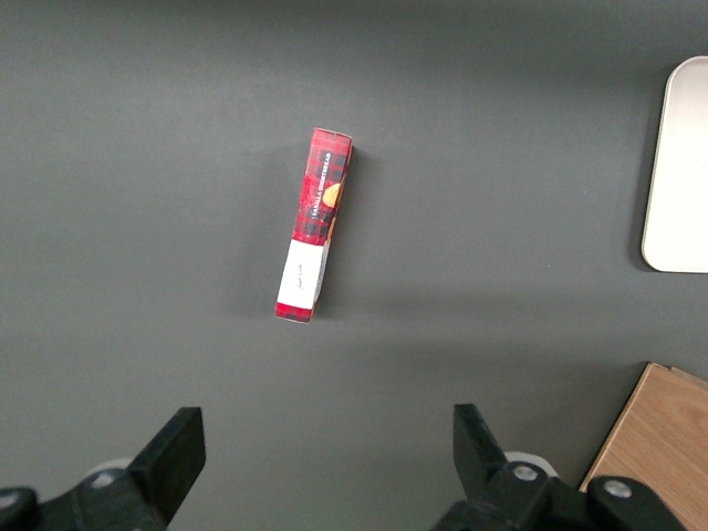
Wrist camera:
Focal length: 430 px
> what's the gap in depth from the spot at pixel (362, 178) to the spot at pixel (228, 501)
approx. 8.6 cm
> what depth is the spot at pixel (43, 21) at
approx. 49.3 cm
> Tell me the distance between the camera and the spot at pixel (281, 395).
approx. 58.6 cm
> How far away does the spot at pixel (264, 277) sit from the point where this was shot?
approx. 55.4 cm
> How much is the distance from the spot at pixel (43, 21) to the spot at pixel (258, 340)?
approx. 44.9 cm
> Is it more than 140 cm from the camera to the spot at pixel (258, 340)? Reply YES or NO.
NO
